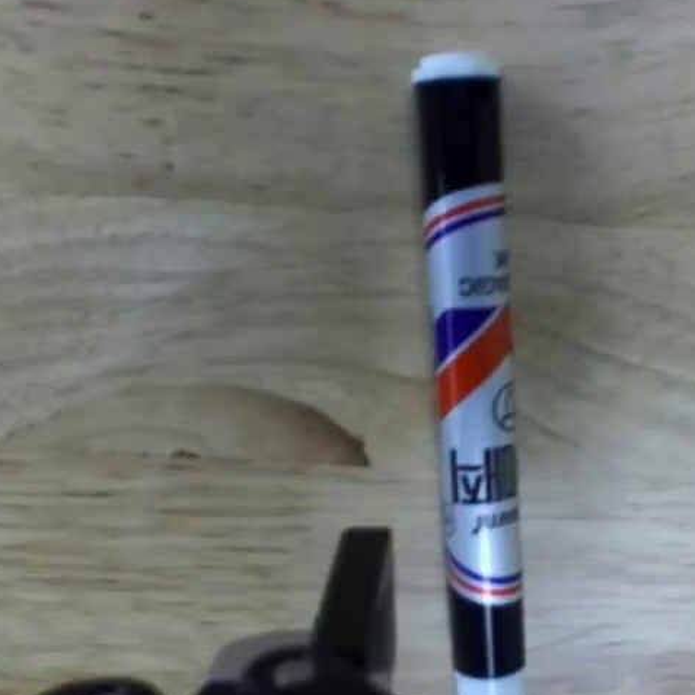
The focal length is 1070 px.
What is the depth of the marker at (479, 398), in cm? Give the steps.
Actual span ≈ 1.5 cm
Opposite edges: (435, 401), (514, 396)
Apparent span = √((514 - 435)² + (401 - 396)²) = 79 px
Distance = focal length × actual span / apparent span = 1070 × 1.5 / 79 = 20.3 cm
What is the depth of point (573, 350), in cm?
21.3
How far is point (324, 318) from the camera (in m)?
0.21
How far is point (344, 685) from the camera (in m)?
0.11
